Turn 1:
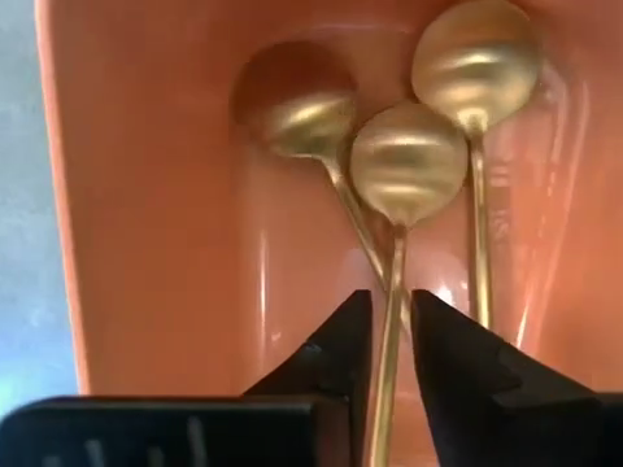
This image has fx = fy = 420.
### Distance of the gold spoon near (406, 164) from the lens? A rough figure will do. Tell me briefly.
Depth: 132 mm.

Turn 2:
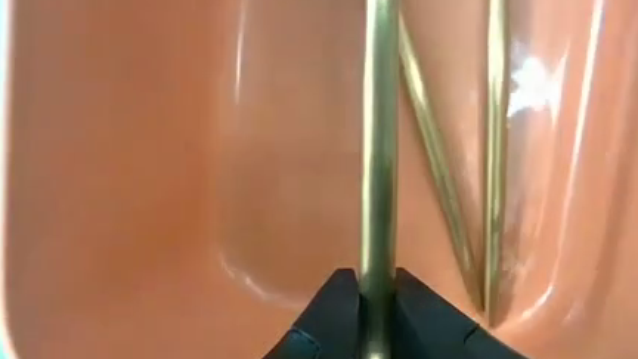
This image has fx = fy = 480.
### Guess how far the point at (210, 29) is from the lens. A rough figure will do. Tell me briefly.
It's about 171 mm away.

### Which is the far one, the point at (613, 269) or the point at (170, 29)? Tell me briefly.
The point at (613, 269), by depth.

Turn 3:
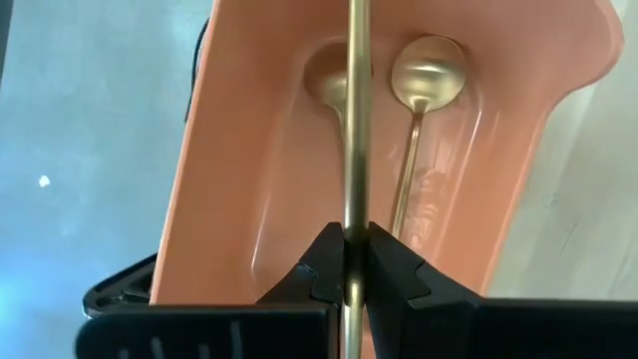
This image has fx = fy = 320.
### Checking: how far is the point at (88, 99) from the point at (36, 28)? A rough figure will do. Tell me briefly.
Roughly 328 mm in a straight line.

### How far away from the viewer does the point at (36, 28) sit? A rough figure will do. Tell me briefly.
Somewhere near 1197 mm.

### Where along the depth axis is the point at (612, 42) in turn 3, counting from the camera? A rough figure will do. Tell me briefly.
About 112 mm.

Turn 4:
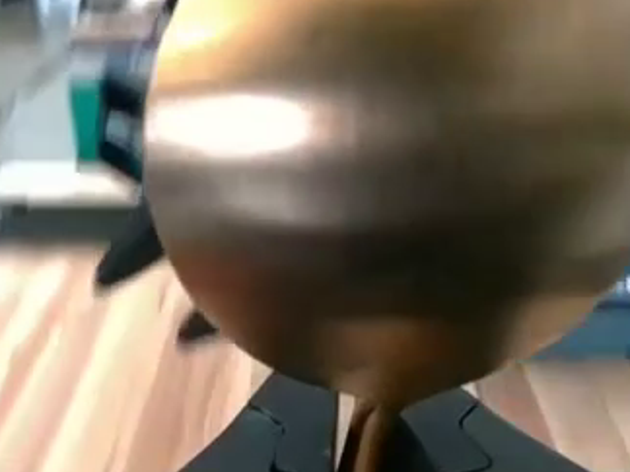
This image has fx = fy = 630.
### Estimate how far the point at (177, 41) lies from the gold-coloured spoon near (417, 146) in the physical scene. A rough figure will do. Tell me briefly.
My estimate is 28 mm.

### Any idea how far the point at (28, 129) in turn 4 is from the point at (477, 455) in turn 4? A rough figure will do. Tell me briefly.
3531 mm or so.

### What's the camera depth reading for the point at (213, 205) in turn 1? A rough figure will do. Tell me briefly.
Looks like 143 mm.

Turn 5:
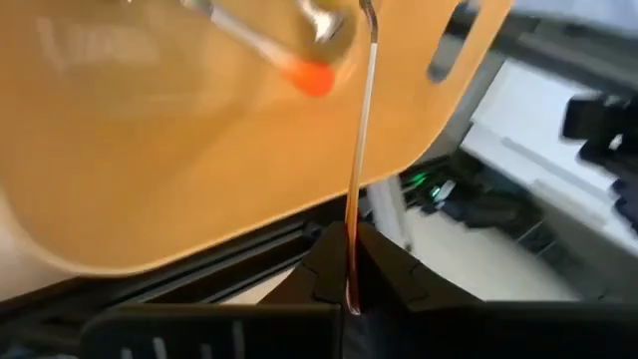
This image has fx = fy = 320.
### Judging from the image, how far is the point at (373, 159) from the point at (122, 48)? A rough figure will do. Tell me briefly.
It comes to 139 mm.

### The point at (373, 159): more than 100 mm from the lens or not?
yes

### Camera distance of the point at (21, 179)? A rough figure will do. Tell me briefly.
The point at (21, 179) sits about 84 mm away.

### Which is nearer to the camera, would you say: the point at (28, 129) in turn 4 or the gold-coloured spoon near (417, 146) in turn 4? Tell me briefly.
Going with the gold-coloured spoon near (417, 146) in turn 4.

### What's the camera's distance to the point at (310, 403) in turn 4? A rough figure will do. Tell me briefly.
About 75 mm.

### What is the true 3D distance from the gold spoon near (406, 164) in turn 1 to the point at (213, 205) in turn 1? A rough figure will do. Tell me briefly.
That's roughly 65 mm.

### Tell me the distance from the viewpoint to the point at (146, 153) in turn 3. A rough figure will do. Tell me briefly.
Roughly 1195 mm from the viewpoint.

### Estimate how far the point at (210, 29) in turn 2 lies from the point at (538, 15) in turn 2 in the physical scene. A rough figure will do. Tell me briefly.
About 111 mm, straight-line.

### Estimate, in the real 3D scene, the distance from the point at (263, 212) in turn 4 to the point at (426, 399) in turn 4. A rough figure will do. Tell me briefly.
Close to 29 mm.

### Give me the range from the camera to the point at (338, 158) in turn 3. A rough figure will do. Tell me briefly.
192 mm, roughly.

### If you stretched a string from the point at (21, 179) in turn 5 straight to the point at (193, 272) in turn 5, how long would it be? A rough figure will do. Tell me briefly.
approx 163 mm

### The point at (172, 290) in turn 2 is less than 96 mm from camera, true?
no

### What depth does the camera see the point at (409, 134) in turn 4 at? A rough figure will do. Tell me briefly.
That's 62 mm.

